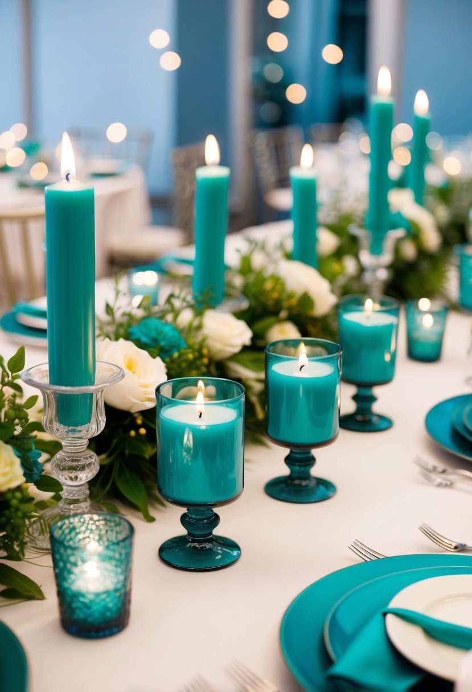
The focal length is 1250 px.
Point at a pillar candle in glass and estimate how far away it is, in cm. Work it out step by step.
Location: (70, 287)
Endpoints: (66, 133), (72, 423)
Size in pixels = sqrt((72 - 66)^2 + (423 - 133)^2) = 290 px
Actual size ≈ 20.7 cm
Depth = focal length * actual size / size in pixels = 1250 * 20.7 / 290 = 89.2 cm
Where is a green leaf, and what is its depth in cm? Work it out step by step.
Location: (132, 489)
Endpoints: (119, 465), (151, 520)
Size in pixels = sqrt((151 - 119)^2 + (520 - 465)^2) = 64 px
Actual size ≈ 5.1 cm
Depth = focal length * actual size / size in pixels = 1250 * 5.1 / 64 = 99.6 cm
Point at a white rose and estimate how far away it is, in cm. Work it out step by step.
Location: (134, 375)
Endpoints: (116, 341), (146, 407)
Size in pixels = sqrt((146 - 116)^2 + (407 - 341)^2) = 72 px
Actual size ≈ 5.8 cm
Depth = focal length * actual size / size in pixels = 1250 * 5.8 / 72 = 100.7 cm
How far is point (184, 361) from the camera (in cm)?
111.3
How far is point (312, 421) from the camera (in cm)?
100.5
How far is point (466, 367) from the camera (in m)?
1.425
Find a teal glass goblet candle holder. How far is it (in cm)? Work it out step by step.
Location: (200, 464)
Endpoints: (200, 569), (201, 378)
Size in pixels = sqrt((201 - 200)^2 + (569 - 378)^2) = 191 px
Actual size ≈ 13.8 cm
Depth = focal length * actual size / size in pixels = 1250 * 13.8 / 191 = 90.3 cm
